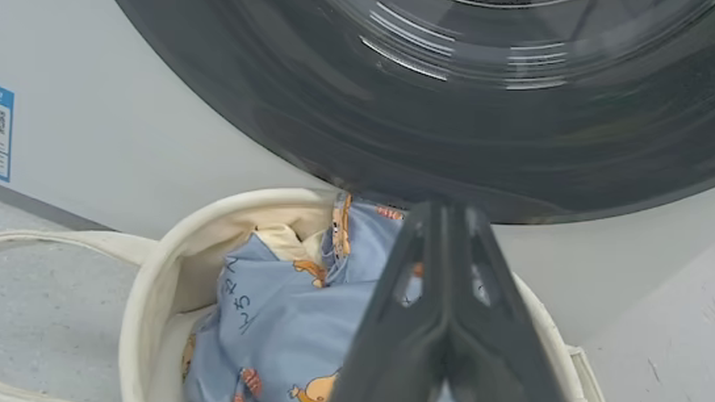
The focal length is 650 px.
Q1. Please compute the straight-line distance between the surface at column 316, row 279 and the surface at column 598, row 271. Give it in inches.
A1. 10.0

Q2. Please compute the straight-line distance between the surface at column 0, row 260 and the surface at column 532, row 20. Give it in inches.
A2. 19.4

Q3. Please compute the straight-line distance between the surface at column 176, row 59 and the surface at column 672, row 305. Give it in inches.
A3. 31.1

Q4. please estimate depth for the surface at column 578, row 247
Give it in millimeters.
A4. 530

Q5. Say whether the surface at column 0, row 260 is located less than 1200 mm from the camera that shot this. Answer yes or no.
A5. yes

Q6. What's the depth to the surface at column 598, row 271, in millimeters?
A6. 548

